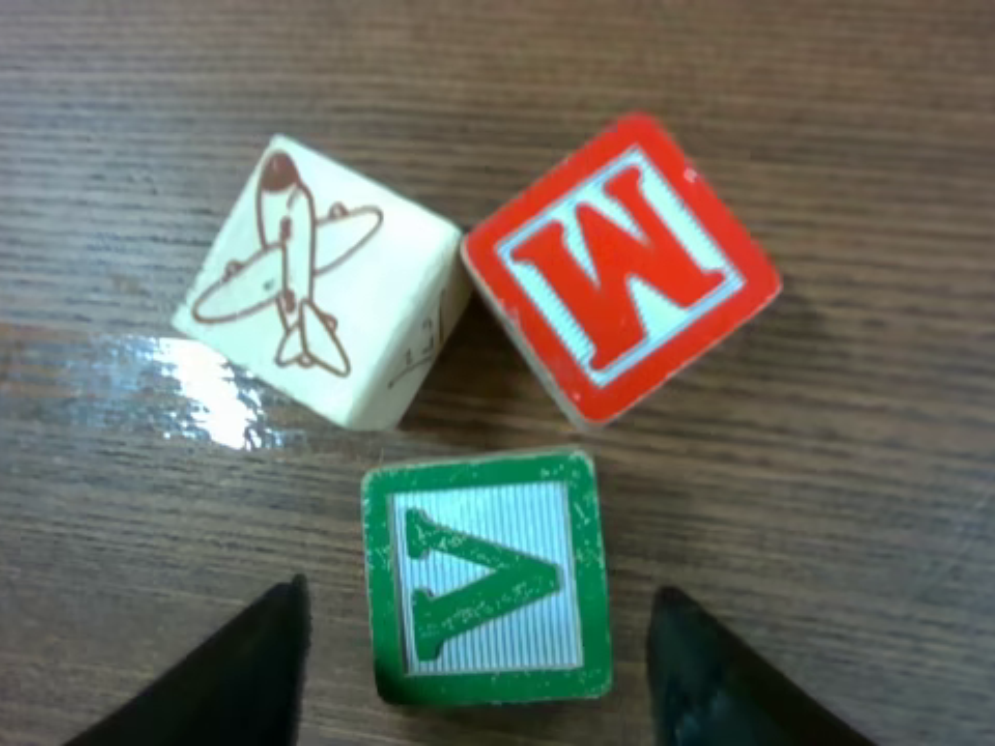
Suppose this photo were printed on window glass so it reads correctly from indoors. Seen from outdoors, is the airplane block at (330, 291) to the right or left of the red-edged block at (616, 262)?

right

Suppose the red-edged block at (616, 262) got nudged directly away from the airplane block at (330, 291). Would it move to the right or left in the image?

right

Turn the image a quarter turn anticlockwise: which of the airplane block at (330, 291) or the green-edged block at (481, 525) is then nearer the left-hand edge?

the airplane block

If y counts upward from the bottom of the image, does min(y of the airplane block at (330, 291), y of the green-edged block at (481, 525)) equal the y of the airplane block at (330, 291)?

no

